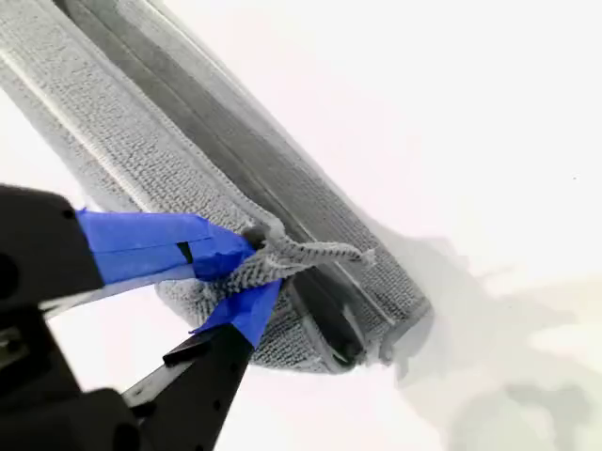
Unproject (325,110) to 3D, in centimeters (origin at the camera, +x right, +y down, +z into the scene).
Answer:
(1.0, -5.3, 19.8)

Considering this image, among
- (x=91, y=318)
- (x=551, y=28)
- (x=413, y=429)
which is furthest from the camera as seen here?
(x=91, y=318)

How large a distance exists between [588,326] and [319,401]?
0.457ft

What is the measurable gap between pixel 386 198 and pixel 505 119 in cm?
5.7

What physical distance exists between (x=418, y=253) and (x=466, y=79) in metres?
0.076

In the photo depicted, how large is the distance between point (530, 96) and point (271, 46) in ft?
0.374

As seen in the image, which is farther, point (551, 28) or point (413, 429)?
point (413, 429)

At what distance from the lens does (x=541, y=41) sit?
154 millimetres

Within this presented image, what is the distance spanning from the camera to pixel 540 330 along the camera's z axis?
0.180m

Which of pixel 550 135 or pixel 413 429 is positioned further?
pixel 413 429

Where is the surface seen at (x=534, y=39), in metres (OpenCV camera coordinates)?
(0.084, -0.067, 0.155)

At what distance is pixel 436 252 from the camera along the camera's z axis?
190mm

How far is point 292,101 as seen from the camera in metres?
0.202

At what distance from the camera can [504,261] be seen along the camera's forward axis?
0.179 meters

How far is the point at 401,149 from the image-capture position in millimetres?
187

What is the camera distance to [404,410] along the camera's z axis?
0.220 metres

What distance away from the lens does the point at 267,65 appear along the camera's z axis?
203 millimetres
